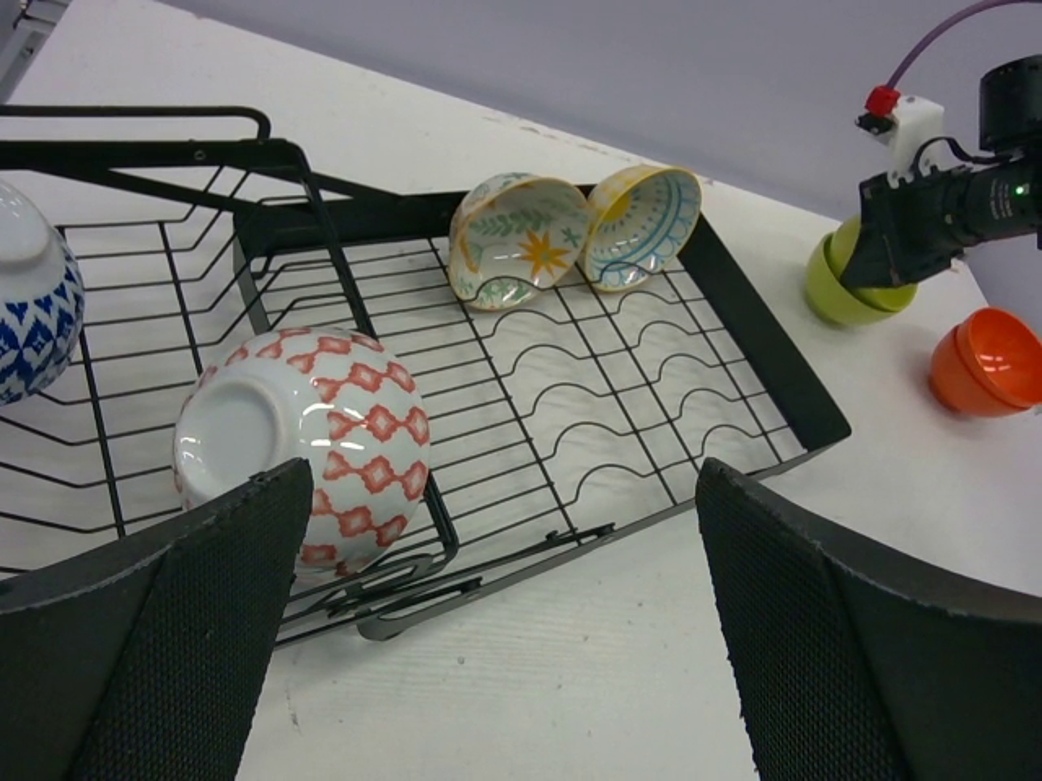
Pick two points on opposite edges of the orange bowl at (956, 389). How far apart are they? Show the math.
Actual size ≈ 8.7 cm
Edge pixels: (934, 349), (989, 415)
Apparent size = √((989 - 934)² + (415 - 349)²) = 86 px
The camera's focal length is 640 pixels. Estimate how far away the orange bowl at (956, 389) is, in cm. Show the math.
Depth = focal length · actual size / apparent size = 640 · 8.7 / 86 = 64.7 cm
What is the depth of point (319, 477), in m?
0.24
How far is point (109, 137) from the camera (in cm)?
47.5
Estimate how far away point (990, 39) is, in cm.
64.8
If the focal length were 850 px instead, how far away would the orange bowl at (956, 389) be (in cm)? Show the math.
Depth = focal length · actual size / apparent size = 850 · 8.7 / 86 = 86.0 cm
